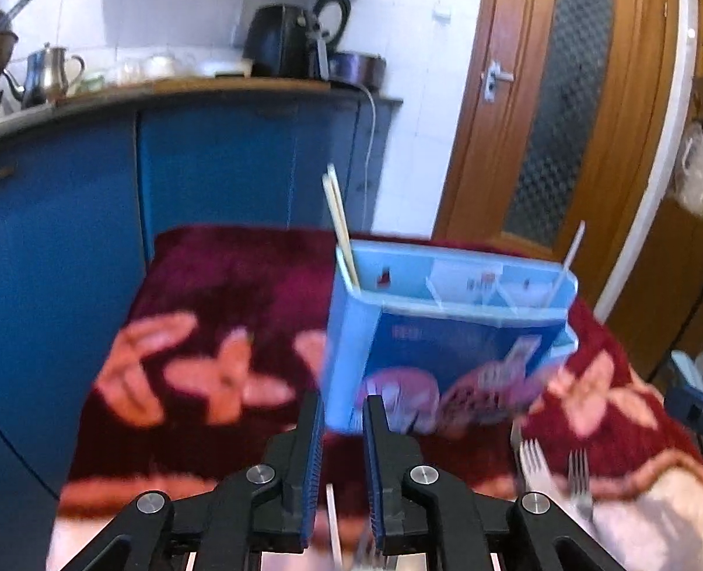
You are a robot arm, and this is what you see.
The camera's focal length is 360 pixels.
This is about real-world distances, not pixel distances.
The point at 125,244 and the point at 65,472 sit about 43.9cm from each other.
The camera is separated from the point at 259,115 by 69.6cm.
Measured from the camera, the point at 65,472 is 43.5cm away.
